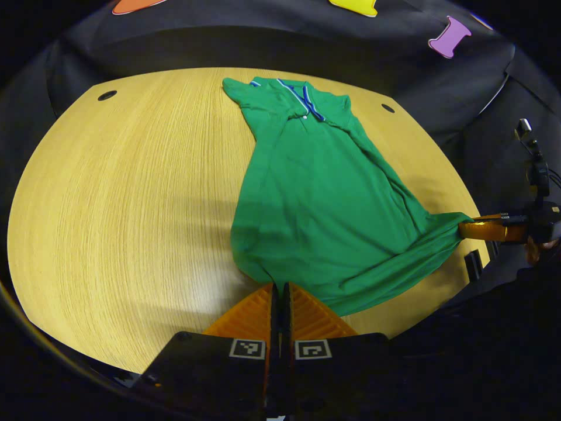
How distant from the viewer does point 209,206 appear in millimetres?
181

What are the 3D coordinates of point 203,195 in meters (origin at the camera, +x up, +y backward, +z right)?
(0.018, -0.185, -0.081)

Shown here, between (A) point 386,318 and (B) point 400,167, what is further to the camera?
(B) point 400,167

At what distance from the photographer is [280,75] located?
396 mm

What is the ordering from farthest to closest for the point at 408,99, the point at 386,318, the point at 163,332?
the point at 408,99 > the point at 386,318 > the point at 163,332

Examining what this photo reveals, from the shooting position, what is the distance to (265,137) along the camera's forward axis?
241 mm

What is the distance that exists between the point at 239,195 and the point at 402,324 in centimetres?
28.2

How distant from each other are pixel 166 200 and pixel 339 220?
0.19 m

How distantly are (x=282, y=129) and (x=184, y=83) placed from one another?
0.979ft

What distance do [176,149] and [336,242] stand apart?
0.23m

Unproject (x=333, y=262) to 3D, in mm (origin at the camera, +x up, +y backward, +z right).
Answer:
(-61, -183, 56)

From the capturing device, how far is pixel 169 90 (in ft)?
0.89

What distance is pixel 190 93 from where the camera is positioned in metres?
0.27

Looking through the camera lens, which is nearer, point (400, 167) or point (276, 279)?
point (276, 279)

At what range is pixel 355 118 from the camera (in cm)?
33.2

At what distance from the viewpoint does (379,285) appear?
0.579ft

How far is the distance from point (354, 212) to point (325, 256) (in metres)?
0.08

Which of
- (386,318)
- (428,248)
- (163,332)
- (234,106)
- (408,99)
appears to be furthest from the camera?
(408,99)

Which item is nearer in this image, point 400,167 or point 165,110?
point 165,110

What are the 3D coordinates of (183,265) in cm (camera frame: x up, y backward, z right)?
(-5.7, -15.0, -9.0)

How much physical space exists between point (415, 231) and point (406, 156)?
0.21 metres

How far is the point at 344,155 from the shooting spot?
268 millimetres

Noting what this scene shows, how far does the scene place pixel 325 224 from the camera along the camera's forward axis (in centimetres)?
20.0
